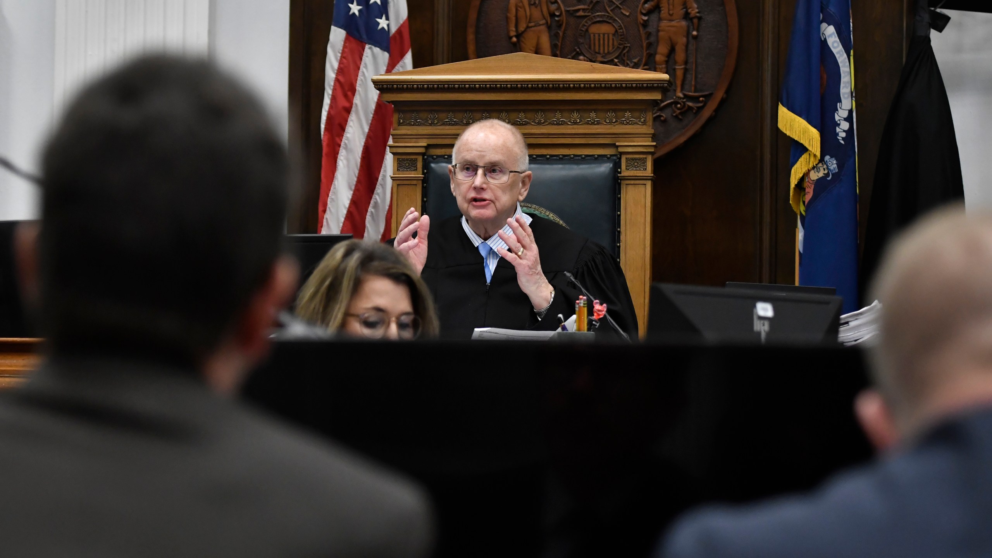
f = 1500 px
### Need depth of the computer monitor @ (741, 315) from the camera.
about 9.7 feet

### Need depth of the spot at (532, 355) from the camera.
about 8.2 feet

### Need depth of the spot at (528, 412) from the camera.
about 8.2 feet

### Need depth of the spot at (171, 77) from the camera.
about 6.5 feet

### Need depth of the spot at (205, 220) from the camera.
about 6.4 feet

